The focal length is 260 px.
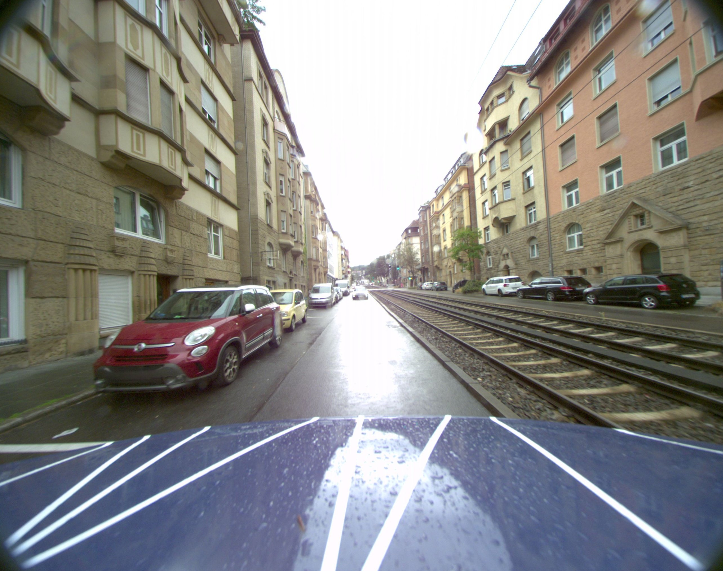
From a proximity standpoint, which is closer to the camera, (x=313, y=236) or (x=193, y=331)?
(x=193, y=331)

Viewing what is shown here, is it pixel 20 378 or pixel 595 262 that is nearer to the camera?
pixel 20 378

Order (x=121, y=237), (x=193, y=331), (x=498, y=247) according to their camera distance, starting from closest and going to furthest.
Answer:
(x=193, y=331)
(x=121, y=237)
(x=498, y=247)

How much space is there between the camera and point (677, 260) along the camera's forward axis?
12916 mm

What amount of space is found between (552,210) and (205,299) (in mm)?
25909

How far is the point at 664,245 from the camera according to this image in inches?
529

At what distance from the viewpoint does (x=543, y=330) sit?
8657 millimetres

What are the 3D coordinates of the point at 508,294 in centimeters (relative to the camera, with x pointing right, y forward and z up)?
(1168, 2039, -77)

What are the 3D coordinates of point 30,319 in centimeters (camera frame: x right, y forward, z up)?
(-683, 528, -70)

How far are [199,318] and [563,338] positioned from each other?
9021 millimetres

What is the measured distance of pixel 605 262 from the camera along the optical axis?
16999 mm

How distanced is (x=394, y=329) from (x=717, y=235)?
50.6 feet

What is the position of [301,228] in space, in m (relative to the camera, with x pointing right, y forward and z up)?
(-6.53, 27.63, 6.06)

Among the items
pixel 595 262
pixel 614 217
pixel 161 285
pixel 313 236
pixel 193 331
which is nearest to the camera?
pixel 193 331

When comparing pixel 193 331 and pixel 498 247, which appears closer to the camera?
pixel 193 331

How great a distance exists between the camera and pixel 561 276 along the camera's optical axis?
20.7m

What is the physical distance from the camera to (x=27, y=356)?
519 cm

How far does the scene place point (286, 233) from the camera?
72.8ft

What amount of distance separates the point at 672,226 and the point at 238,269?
22.9 m

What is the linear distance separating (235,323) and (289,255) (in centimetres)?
2115

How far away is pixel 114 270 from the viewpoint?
23.3 ft

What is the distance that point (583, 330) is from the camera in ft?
25.9

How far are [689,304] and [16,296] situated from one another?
20.1 meters
